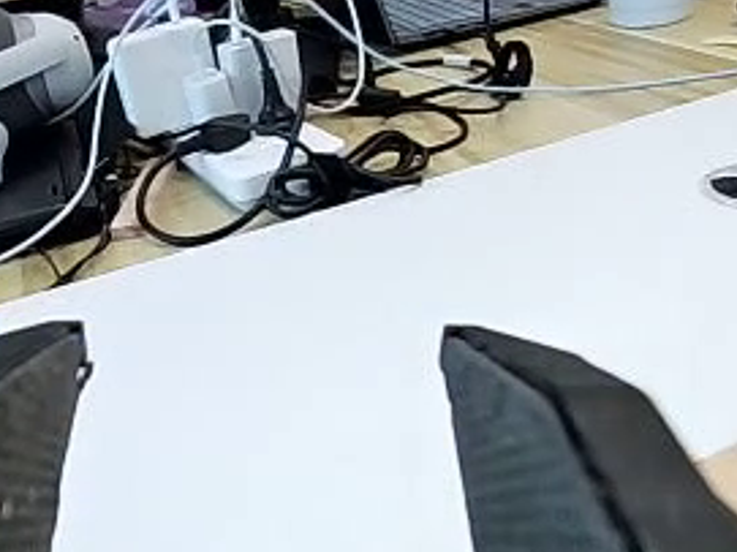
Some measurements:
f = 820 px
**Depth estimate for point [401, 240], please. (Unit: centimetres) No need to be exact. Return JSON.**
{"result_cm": 50}

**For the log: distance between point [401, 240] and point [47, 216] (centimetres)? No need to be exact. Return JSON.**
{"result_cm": 26}

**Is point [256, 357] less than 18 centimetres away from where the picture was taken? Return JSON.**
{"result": false}

